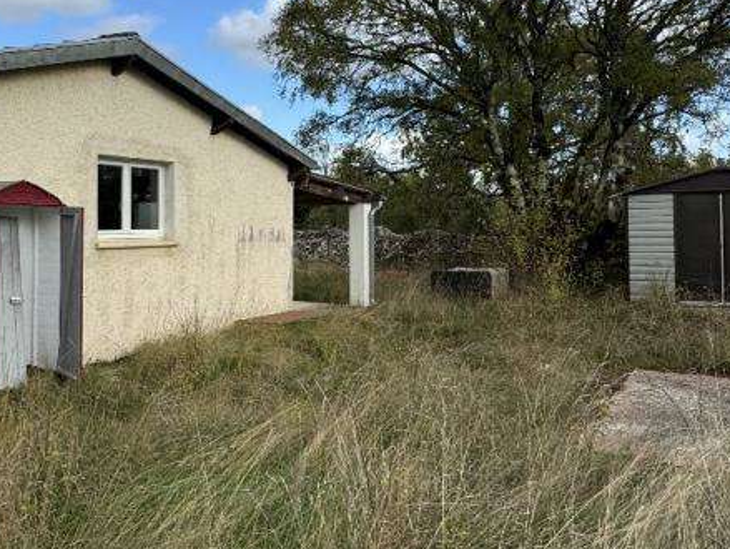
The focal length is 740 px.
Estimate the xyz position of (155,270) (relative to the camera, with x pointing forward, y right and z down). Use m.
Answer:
(9.24, -2.71, -0.08)

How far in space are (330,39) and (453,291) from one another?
686cm

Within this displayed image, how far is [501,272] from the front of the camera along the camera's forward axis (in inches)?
571

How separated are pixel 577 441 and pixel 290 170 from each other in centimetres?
856

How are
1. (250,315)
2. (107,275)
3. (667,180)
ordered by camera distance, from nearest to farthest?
1. (107,275)
2. (250,315)
3. (667,180)

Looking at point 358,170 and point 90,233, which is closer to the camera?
point 90,233

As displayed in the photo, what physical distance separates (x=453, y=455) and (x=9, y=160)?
5864 millimetres

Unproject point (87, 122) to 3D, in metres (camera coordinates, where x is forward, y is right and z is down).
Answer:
(8.17, -3.24, -1.78)

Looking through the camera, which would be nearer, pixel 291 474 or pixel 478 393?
pixel 291 474

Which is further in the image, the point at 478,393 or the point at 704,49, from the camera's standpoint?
the point at 704,49

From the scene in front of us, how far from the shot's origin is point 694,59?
16.4 meters

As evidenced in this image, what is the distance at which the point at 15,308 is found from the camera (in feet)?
23.5

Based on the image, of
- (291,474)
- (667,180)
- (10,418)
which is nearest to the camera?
(291,474)

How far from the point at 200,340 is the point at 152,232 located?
5.50 feet

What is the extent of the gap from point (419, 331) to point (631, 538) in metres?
7.83

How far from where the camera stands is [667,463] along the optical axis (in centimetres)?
399

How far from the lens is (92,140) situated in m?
8.26

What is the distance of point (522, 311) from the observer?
11.9 m

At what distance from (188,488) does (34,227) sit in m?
4.83

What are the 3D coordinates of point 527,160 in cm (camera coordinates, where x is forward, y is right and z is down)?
(1674, 348, -259)

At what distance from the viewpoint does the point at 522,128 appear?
54.7ft

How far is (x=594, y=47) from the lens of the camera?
16.6 meters

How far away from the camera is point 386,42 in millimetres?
17140
